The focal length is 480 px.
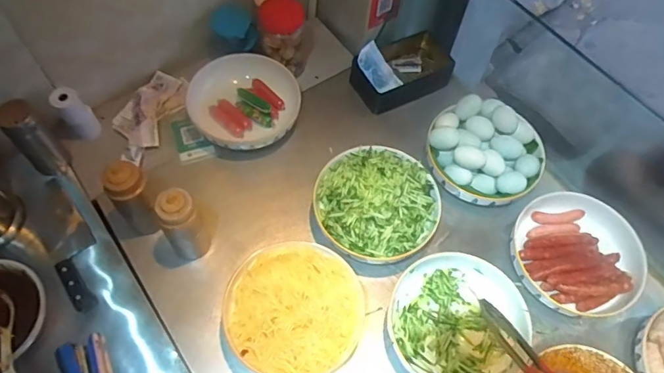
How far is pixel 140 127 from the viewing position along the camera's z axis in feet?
3.064

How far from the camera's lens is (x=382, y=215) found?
2.671 feet

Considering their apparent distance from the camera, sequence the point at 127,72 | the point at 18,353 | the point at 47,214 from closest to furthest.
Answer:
the point at 18,353 < the point at 47,214 < the point at 127,72

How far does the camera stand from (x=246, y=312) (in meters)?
0.748

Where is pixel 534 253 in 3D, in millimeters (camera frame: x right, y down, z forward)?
(359, 119, 851)

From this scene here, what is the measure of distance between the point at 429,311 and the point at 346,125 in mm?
407

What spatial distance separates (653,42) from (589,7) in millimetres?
312

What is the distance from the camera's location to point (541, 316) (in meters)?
0.845

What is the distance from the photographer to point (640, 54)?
83.08 inches

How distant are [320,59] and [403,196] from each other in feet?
1.481

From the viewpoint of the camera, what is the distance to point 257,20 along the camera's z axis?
0.961 meters

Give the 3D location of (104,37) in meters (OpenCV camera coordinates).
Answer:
(-0.439, -0.287, 0.928)

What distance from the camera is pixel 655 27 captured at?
2.150 metres

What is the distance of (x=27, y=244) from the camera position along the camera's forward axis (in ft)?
2.690

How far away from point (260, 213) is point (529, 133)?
539 millimetres

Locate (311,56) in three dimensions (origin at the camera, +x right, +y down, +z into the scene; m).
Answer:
(-0.047, -0.298, 1.103)

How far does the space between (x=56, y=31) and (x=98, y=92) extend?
13.0 centimetres

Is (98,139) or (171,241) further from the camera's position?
(98,139)

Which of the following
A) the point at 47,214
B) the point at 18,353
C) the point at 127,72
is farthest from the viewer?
the point at 127,72

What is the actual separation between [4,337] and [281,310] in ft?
1.367

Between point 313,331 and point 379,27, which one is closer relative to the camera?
point 313,331

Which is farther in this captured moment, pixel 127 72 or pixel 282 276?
pixel 127 72

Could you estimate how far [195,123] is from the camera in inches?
36.15
